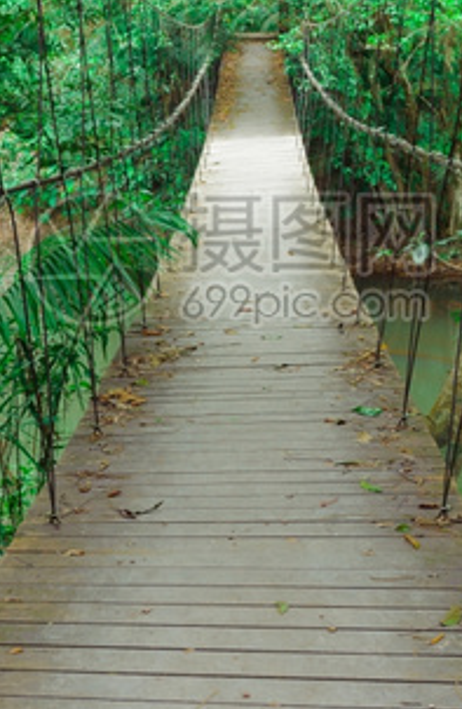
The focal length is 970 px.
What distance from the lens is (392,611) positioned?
1550 mm

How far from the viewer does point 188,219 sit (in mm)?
4665

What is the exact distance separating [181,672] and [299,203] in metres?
3.62

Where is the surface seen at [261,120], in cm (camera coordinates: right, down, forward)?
(25, -188, 769)

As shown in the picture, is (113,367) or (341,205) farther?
(341,205)

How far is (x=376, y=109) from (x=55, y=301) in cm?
620

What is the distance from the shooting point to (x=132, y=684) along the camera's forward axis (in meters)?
1.40

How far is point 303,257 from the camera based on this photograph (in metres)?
3.93

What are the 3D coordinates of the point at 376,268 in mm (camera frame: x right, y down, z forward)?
(1290, -765, 8601)

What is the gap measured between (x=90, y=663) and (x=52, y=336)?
1.16 m

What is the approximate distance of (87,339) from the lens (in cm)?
254

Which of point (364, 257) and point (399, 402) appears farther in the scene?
point (364, 257)

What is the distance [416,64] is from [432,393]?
2847 millimetres

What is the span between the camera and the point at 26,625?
156cm

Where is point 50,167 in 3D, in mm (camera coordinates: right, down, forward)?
(-783, -809, 4162)

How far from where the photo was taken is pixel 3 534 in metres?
3.07

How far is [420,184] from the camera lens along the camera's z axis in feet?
27.5

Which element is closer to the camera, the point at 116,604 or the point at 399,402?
the point at 116,604

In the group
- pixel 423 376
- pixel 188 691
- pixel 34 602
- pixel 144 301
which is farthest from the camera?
pixel 423 376

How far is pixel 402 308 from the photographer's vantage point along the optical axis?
27.9 ft

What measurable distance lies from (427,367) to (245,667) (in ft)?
18.7

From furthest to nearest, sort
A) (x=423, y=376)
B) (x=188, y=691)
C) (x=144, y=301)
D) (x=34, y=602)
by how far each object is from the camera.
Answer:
(x=423, y=376) → (x=144, y=301) → (x=34, y=602) → (x=188, y=691)

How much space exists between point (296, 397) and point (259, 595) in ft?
3.15
